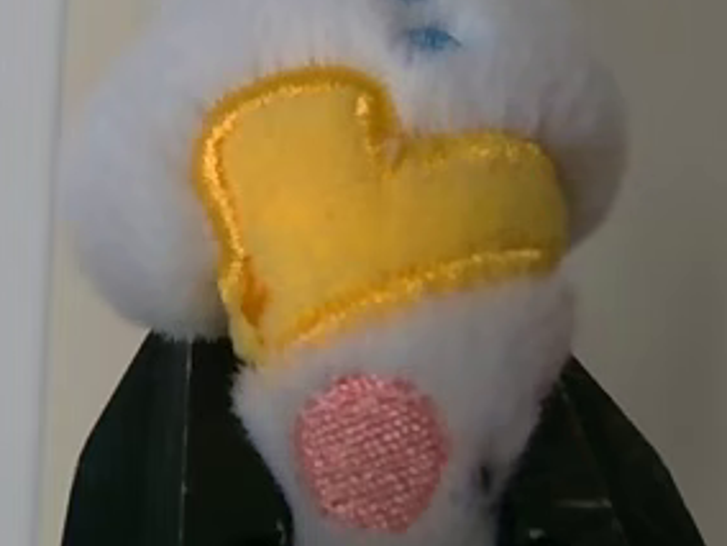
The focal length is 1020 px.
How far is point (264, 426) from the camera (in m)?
0.06
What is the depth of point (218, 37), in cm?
7.1
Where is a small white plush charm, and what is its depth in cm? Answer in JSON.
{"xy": [349, 155], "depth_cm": 6.4}
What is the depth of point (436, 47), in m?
0.07
